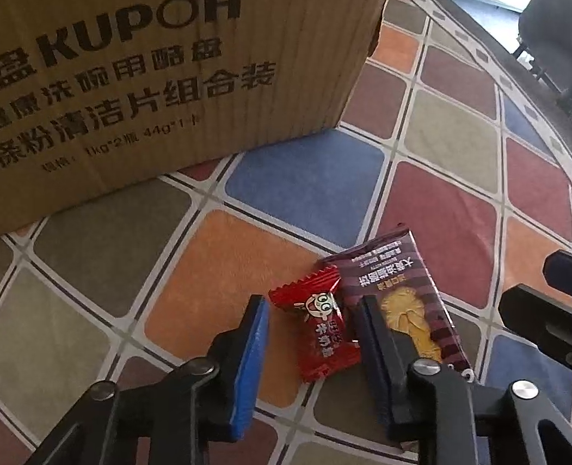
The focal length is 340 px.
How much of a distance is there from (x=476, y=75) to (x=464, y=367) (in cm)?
23.9

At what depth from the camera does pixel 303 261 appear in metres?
0.15

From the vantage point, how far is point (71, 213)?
0.14 m

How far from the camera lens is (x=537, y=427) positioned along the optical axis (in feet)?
0.16

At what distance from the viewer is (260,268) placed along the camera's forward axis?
0.14m

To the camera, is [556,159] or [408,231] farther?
[556,159]

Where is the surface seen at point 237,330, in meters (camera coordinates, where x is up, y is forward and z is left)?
(-0.030, 0.097, 0.015)

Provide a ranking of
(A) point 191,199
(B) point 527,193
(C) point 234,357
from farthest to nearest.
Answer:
(B) point 527,193, (A) point 191,199, (C) point 234,357

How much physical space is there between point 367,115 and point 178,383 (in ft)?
0.58

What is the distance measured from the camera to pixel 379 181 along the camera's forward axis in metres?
0.17

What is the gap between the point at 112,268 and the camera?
0.447ft

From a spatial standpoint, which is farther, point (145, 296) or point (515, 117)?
point (515, 117)

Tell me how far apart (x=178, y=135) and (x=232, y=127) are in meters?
0.03

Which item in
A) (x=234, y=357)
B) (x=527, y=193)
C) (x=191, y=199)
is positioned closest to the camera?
(x=234, y=357)

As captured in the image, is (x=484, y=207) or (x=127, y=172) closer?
(x=127, y=172)

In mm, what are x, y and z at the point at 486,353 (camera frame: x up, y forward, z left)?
(-60, 134, -96)

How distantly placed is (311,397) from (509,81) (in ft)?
1.01

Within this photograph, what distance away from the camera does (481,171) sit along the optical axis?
0.597 ft

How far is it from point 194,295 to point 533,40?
4.825 ft

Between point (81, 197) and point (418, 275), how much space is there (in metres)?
0.16

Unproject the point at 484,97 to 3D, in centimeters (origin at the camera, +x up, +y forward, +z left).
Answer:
(10.7, 21.7, -15.7)

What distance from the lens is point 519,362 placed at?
0.432 feet

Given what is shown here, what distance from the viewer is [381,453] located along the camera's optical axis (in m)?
0.11
